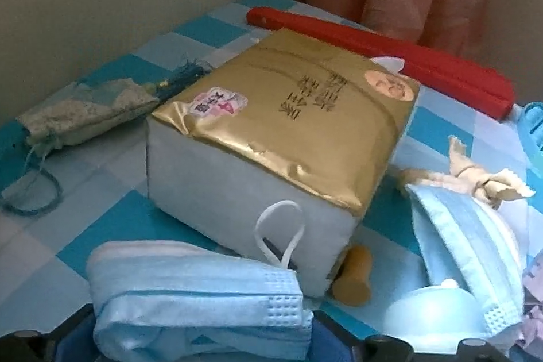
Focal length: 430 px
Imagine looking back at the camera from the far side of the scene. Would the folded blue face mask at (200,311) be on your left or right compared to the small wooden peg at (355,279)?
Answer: right
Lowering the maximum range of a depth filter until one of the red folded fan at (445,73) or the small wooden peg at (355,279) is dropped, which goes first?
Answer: the red folded fan
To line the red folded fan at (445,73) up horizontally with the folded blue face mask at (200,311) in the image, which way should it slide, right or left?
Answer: left
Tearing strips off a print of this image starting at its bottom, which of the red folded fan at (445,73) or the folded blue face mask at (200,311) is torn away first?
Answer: the folded blue face mask
